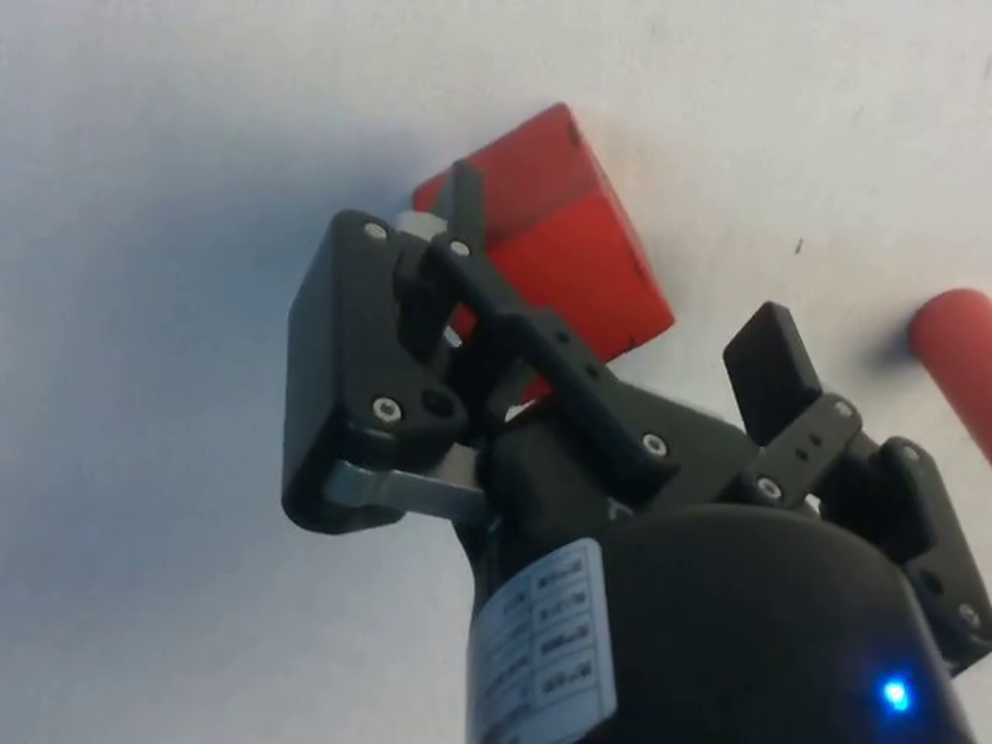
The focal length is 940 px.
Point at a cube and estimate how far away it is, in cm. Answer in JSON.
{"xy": [574, 250], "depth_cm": 22.5}
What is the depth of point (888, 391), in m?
0.340
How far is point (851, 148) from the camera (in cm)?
27.5
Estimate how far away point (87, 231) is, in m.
0.265
